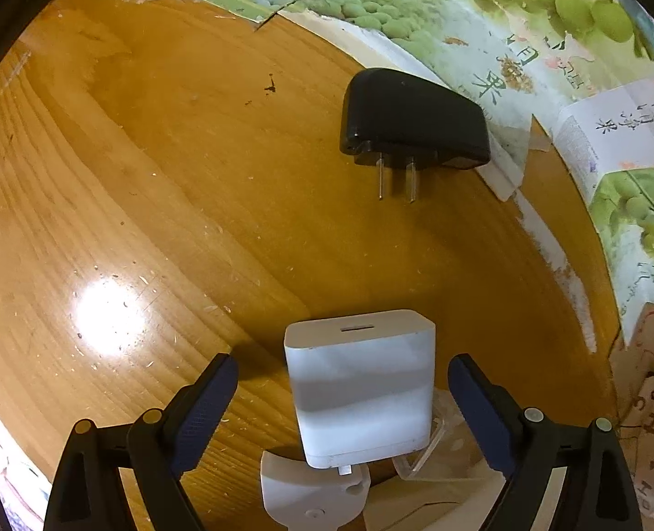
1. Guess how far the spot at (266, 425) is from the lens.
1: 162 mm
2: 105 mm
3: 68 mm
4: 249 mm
2
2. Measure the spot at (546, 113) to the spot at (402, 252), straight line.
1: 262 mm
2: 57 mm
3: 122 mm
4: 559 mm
3
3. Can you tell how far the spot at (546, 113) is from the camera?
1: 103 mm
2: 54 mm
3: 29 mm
1
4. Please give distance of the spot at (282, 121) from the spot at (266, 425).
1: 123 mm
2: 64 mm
1
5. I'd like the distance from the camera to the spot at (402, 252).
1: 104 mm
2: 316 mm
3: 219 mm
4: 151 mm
1
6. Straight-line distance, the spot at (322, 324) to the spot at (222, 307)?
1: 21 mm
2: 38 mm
2
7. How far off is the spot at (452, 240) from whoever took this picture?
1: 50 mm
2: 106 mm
2
